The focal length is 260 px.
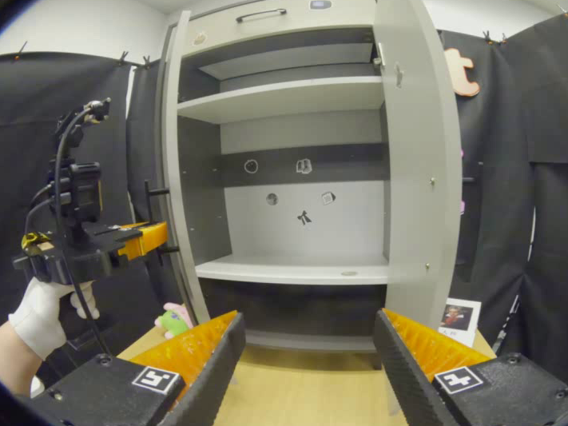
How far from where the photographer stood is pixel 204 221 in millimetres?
720

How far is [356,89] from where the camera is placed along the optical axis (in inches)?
18.25

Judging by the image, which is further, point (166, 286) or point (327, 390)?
point (166, 286)

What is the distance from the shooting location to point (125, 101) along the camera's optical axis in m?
0.919

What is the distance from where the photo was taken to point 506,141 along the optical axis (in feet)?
2.457

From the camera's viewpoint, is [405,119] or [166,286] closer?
[405,119]

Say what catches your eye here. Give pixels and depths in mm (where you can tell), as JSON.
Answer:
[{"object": "handle", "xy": [262, 14]}, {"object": "wooden floor", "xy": [304, 404], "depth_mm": 536}, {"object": "picture card", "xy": [458, 317], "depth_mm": 593}, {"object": "grey shoe cabinet", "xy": [288, 96], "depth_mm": 501}]

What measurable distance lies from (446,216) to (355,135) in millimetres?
557

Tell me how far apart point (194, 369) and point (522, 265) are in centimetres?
139.3

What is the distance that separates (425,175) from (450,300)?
697 millimetres

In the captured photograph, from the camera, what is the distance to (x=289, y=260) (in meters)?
0.741

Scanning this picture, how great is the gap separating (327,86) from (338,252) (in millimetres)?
552

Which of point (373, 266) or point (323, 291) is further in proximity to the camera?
point (323, 291)

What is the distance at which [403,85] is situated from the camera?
0.932ft

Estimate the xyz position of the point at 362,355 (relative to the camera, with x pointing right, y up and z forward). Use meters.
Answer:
(0.254, -0.547, 0.716)

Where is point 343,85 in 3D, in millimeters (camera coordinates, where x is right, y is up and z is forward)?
(113, 288, 443)

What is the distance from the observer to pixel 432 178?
226mm

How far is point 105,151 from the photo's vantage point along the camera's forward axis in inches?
35.44
